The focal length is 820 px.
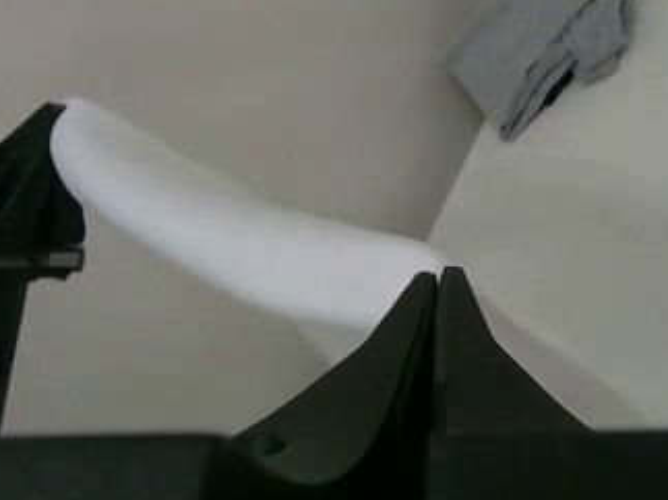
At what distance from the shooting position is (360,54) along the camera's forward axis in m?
0.956

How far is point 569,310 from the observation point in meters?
0.684

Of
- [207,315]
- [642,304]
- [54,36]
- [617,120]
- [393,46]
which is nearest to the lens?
[642,304]

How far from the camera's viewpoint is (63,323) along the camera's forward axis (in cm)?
84.1

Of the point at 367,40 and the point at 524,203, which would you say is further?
the point at 367,40

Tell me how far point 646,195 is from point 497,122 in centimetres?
24.8

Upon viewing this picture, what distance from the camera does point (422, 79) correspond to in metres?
0.997

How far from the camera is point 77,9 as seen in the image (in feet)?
2.678

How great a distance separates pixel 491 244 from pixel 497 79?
189 millimetres

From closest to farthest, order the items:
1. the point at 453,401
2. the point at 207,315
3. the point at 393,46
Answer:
1. the point at 453,401
2. the point at 207,315
3. the point at 393,46

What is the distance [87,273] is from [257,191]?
0.626 ft

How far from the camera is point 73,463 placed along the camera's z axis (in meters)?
0.037

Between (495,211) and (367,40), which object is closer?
(495,211)

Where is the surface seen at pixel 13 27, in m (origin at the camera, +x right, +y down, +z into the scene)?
(-0.295, -0.208, 0.794)

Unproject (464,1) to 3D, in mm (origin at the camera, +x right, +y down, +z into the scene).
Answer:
(166, -320, 1014)

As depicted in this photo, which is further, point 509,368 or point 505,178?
point 505,178

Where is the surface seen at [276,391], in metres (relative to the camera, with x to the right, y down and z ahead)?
(-0.061, 0.157, 0.949)

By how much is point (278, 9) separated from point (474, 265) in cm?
35.8

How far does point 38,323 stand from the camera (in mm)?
831

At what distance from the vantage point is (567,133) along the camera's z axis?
2.638 ft

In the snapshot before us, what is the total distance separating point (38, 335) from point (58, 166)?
17.03 inches

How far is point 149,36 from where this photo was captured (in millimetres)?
849

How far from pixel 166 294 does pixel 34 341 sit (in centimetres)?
12.9
